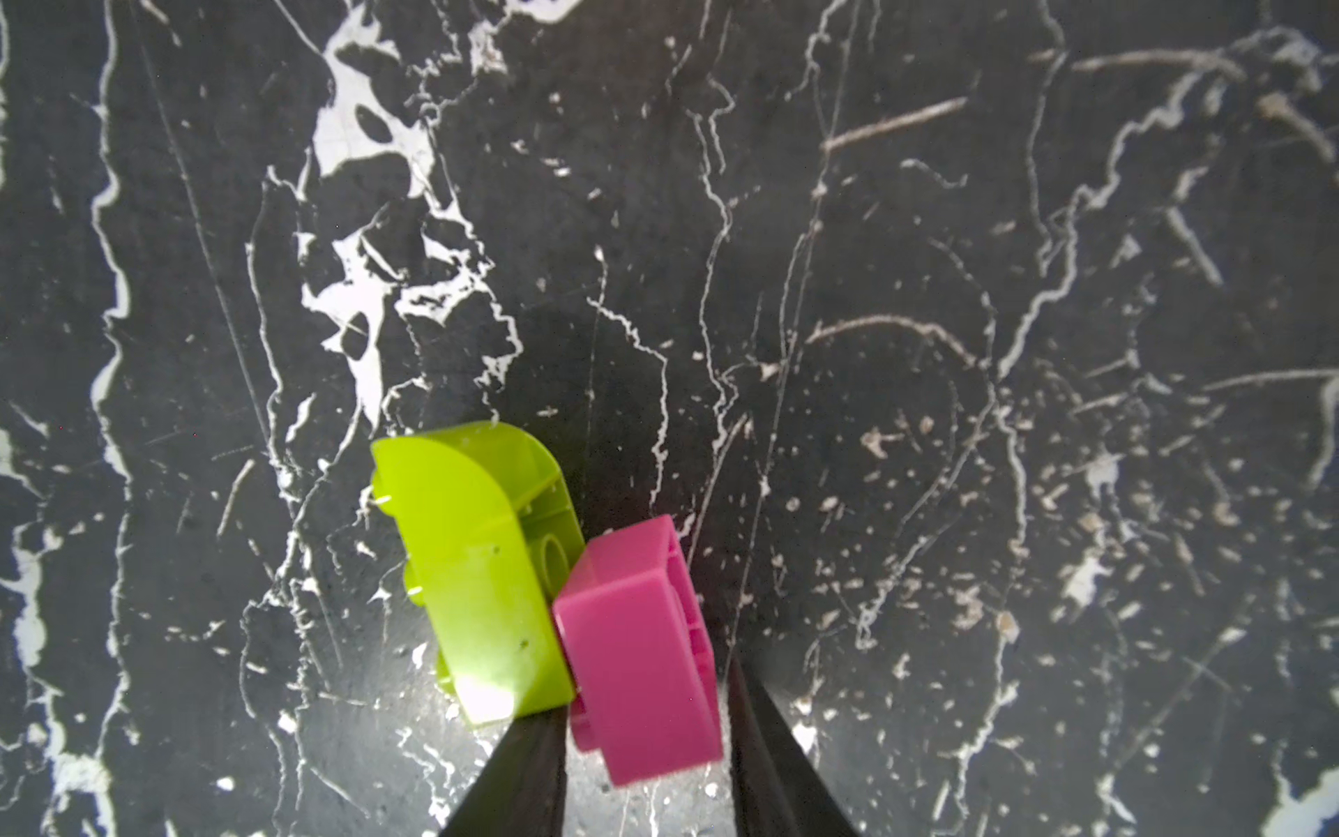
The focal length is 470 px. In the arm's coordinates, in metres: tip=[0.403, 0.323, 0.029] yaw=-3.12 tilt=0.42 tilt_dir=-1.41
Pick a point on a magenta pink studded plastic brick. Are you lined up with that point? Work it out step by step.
Magenta pink studded plastic brick: at (630, 623)
Spot straight below the gripper: (654, 692)
Offset right in the picture ≈ -0.002 m
Offset up in the picture ≈ 0.024 m
Picture right, in the arm's axes = (cos(yaw), sin(yaw)) = (cos(-3.12), sin(-3.12)) = (-1.000, -0.022)
Picture up, in the arm's axes = (-sin(yaw), cos(yaw)) = (0.022, -1.000)
Move = offset right × picture right + offset up × picture up = -0.002 × (-1.000, -0.022) + 0.024 × (0.022, -1.000) = (0.003, -0.024) m
Target = tip + move = (0.403, 0.323) + (0.003, -0.024) = (0.406, 0.299) m
Distance to move = √(0.003² + (-0.024)²) = 0.024 m
Lined up (within 0.02 m)? 0.024 ≥ 0.02, so no
